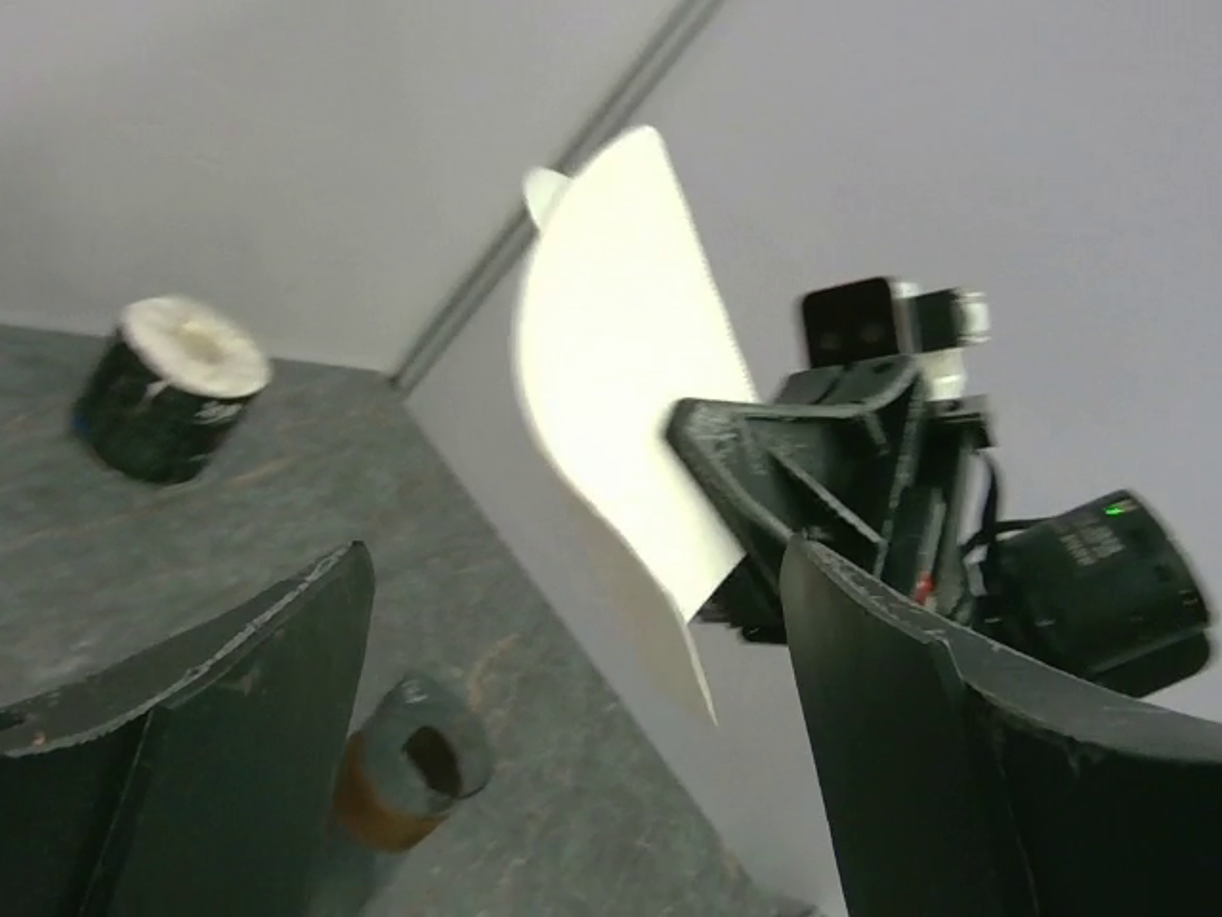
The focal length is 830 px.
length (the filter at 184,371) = 13.3 cm
